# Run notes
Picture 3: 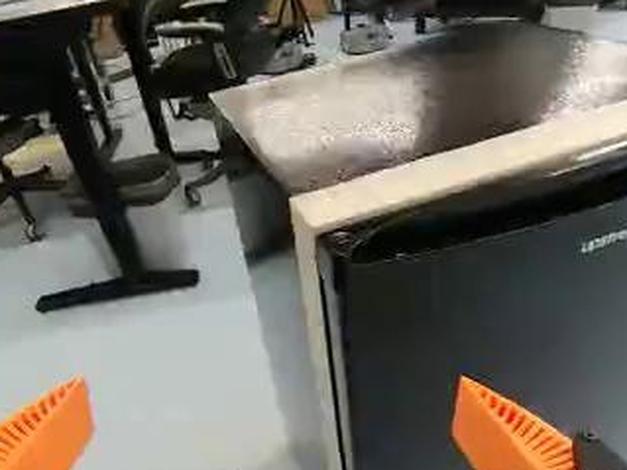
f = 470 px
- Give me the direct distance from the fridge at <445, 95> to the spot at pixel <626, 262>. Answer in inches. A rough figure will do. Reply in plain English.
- The real-world distance between the fridge at <445, 95> and the spot at pixel <626, 262> is approximately 9 in.
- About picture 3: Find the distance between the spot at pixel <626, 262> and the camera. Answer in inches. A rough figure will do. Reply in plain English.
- The distance from the camera to the spot at pixel <626, 262> comes out to 16 in.
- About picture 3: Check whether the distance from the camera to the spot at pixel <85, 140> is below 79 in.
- yes
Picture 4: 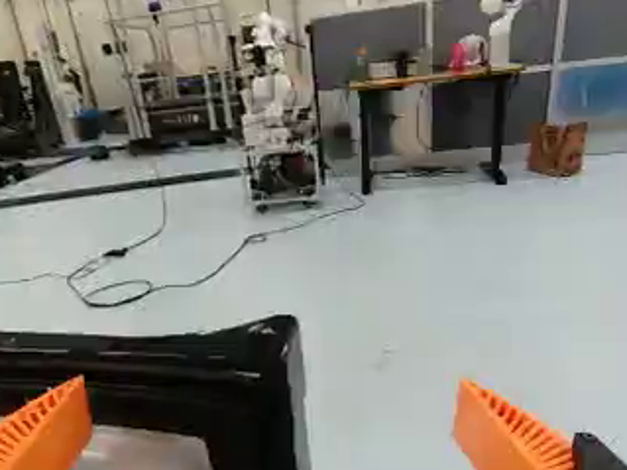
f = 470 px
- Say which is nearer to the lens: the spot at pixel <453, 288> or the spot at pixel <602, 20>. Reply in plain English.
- Out of the spot at pixel <453, 288> and the spot at pixel <602, 20>, closest to the camera is the spot at pixel <453, 288>.
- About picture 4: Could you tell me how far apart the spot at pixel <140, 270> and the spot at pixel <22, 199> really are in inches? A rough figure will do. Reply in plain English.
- The Euclidean distance from the spot at pixel <140, 270> to the spot at pixel <22, 199> measures 112 in.
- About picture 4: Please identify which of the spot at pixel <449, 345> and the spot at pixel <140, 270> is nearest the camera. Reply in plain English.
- Comparing the spot at pixel <449, 345> and the spot at pixel <140, 270>, the smaller distance from the camera belongs to the spot at pixel <449, 345>.
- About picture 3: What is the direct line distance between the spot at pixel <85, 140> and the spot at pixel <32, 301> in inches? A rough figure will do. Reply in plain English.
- Measured in 3D, the distance from the spot at pixel <85, 140> to the spot at pixel <32, 301> is 30 in.
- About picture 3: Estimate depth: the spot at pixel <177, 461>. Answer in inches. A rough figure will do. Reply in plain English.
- The camera is separated from the spot at pixel <177, 461> by 38 in.
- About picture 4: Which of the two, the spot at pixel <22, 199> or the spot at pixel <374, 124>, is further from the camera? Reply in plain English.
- Depth comparison of the spot at pixel <22, 199> and the spot at pixel <374, 124>: the farther is the spot at pixel <22, 199>.
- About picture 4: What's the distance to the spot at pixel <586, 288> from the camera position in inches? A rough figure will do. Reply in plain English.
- The spot at pixel <586, 288> lies at roughly 72 in from the camera.
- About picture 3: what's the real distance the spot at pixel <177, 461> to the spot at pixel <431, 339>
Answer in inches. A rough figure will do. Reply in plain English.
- The spot at pixel <177, 461> and the spot at pixel <431, 339> sit about 32 in from each other.
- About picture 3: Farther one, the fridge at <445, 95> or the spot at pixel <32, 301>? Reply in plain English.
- Between the fridge at <445, 95> and the spot at pixel <32, 301>, the object deeper in the scene is the spot at pixel <32, 301>.
